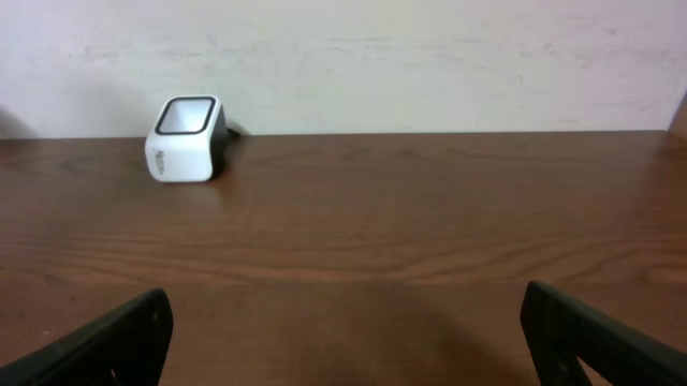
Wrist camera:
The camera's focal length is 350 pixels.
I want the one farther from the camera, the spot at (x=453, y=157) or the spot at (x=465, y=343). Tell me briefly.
The spot at (x=453, y=157) is farther.
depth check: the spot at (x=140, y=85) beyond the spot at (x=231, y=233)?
Yes
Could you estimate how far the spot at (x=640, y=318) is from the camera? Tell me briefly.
That's 27.7 centimetres.
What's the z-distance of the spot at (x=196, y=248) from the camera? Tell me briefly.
Roughly 36.6 centimetres from the viewpoint.
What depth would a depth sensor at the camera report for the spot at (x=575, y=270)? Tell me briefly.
Maybe 32.3 centimetres.
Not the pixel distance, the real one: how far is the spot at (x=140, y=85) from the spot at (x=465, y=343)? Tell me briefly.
approx 60.4 centimetres
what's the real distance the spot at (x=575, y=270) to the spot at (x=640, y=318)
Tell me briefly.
5.8 centimetres
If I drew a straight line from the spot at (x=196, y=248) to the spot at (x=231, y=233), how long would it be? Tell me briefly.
The distance is about 3.9 centimetres.
